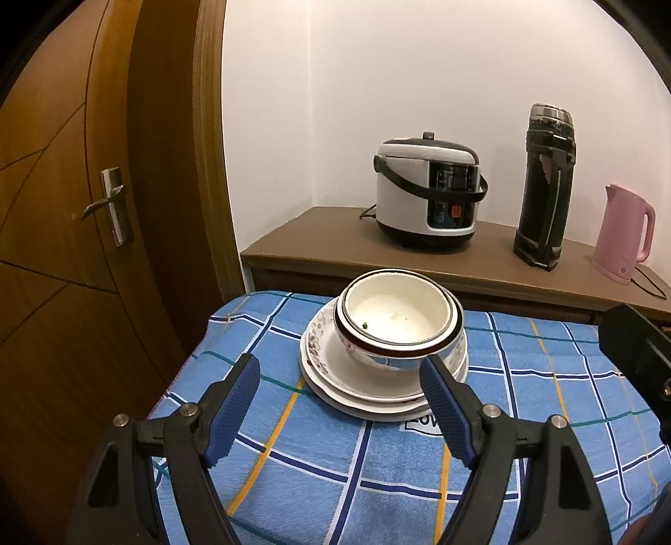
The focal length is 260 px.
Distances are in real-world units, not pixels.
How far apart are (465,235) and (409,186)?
145mm

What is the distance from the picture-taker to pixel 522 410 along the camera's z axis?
204 millimetres

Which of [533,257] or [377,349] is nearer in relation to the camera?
[377,349]

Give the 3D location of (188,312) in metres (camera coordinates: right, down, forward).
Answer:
(-0.322, 0.050, 0.487)

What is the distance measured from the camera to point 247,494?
5.95 inches

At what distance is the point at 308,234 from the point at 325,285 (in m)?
0.148

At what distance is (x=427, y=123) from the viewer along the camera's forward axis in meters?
0.587

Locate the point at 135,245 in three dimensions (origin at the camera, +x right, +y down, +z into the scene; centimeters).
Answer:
(-42.2, -8.9, 40.9)

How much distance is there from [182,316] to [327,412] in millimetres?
438

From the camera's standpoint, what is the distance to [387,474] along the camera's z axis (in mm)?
172

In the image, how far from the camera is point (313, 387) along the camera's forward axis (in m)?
0.246

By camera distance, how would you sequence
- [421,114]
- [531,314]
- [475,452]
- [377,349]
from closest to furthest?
[475,452], [377,349], [531,314], [421,114]

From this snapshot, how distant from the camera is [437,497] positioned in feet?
0.482

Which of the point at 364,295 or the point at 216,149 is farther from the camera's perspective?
the point at 216,149

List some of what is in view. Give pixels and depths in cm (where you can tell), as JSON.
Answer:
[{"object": "wooden door", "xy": [84, 210]}, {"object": "blue checked cloth", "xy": [294, 461], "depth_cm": 18.5}]

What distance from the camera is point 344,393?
22.3 centimetres

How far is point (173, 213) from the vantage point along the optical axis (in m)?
0.370

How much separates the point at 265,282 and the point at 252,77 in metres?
0.429
